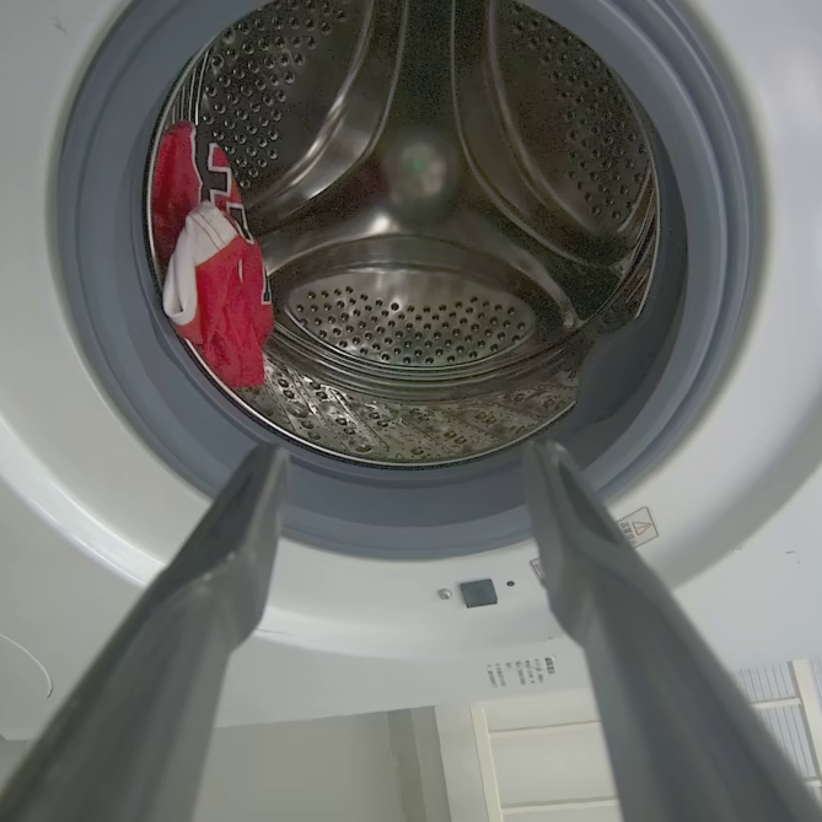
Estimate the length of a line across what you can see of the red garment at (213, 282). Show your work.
Physical size ≈ 18.5 cm
Opposite edges: (187, 124), (231, 386)
Apparent size = sqrt((231 - 187)^2 + (386 - 124)^2) = 266 px
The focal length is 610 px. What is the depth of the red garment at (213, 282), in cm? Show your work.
Distance = focal length * physical size / apparent size = 610 * 18.5 / 266 = 42.4 cm
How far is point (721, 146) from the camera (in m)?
0.26
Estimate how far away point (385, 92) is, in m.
0.60
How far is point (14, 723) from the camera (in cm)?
51.6
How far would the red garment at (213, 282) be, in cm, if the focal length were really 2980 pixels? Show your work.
Distance = focal length * physical size / apparent size = 2980 * 18.5 / 266 = 207.3 cm
